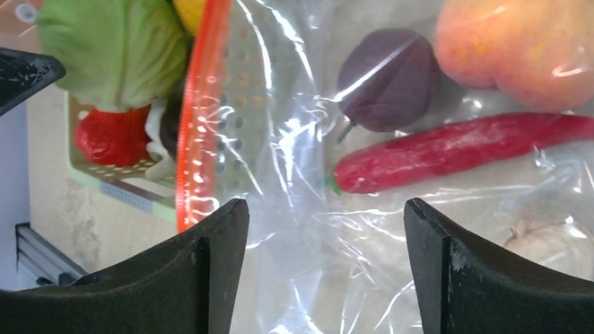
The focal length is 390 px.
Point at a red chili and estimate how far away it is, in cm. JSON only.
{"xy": [460, 145], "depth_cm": 21.0}
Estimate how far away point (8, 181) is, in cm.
66.1
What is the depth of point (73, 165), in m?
0.356
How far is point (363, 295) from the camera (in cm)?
28.6
